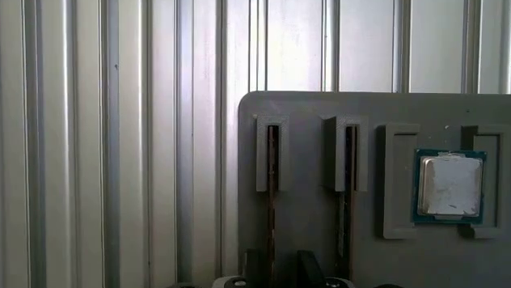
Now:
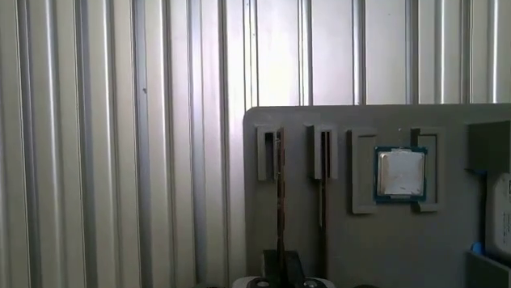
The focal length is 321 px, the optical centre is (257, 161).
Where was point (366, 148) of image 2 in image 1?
[404, 150]
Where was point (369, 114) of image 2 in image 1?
[409, 105]
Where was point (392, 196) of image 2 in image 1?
[437, 217]
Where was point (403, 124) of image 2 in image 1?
[456, 120]
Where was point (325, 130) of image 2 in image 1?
[351, 125]
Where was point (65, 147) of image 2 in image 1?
[6, 138]
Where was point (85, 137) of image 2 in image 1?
[32, 125]
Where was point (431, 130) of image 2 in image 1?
[492, 129]
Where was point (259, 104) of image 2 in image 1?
[262, 89]
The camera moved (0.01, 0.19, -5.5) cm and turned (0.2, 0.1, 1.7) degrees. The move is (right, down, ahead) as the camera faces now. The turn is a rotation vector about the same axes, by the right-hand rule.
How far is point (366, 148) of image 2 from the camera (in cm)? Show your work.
Same point in image 1: (404, 150)
Lens distortion: small
With the camera's turn undone = (404, 150) rotated by (-0.2, -0.1, -1.7) degrees = (403, 147)
Disparity in x = 403 - 366 = 37 px
Pixels from centre = 403 - 257 = 146 px
Depth = (focal length · move right - pixels from centre · move ahead) / disparity = (321 · 0.01 - 146 · (-5.5)) / 37 = (3.21 - (-803)) / 37 = 806.21 / 37 = 21.8 cm
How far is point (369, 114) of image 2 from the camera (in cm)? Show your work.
Same point in image 1: (409, 105)
Lens distortion: small
With the camera's turn undone = (409, 105) rotated by (-0.2, -0.1, -1.7) degrees = (407, 102)
Disparity in x = 407 - 369 = 38 px
Pixels from centre = 407 - 257 = 150 px
Depth = (focal length · move right - pixels from centre · move ahead) / disparity = (321 · 0.01 - 150 · (-5.5)) / 38 = (3.21 - (-825)) / 38 = 828.21 / 38 = 21.8 cm
